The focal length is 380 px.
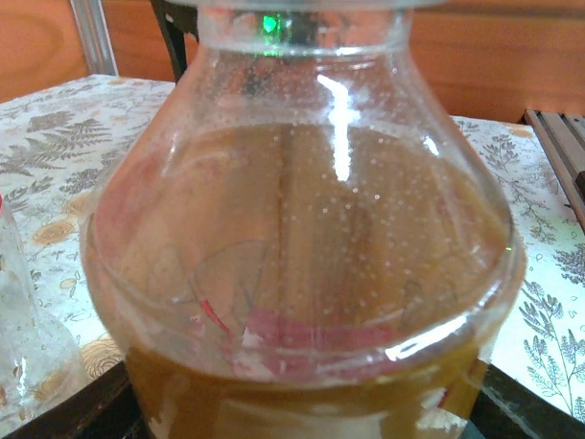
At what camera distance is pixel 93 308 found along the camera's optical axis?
0.714 ft

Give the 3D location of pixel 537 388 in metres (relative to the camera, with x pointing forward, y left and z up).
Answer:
(0.179, -0.119, -0.083)

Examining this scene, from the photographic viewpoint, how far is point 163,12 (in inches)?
9.20

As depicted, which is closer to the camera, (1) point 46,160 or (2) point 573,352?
(2) point 573,352

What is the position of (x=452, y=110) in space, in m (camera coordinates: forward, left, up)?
(0.549, -0.235, 0.160)

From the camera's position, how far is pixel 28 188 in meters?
0.332

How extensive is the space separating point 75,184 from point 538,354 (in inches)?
14.63

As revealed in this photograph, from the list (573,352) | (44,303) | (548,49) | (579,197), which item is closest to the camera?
(573,352)

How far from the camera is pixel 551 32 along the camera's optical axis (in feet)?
1.539

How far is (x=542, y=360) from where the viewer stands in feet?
0.628

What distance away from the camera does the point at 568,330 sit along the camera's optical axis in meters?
0.208

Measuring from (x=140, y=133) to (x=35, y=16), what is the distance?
1.208 ft

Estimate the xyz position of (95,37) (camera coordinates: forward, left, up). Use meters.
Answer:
(0.664, 0.351, 0.323)

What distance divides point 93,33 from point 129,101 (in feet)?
0.755

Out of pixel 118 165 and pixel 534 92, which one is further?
pixel 534 92

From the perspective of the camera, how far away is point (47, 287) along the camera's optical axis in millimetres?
231

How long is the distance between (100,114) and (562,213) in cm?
53.2

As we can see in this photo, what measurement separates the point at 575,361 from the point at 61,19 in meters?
0.808

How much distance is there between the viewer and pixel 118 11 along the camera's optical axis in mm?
637

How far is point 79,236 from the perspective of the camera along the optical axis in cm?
27.2

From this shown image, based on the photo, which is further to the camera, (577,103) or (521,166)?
(577,103)

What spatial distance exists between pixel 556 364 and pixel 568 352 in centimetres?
1.3

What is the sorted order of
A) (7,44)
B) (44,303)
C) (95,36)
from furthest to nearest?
(95,36) → (7,44) → (44,303)
